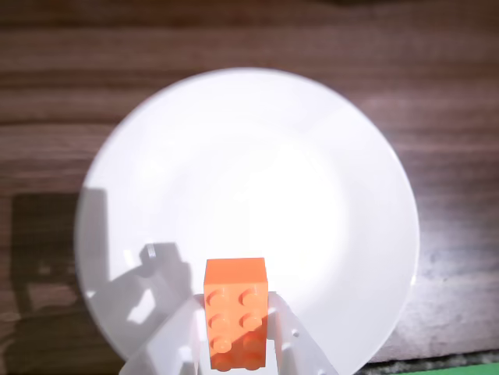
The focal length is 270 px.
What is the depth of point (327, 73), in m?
0.197
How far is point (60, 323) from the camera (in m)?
0.156
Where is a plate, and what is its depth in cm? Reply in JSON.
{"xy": [238, 163], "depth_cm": 17.6}
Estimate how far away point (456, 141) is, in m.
0.185
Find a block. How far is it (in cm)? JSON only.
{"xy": [248, 291], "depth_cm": 8.7}
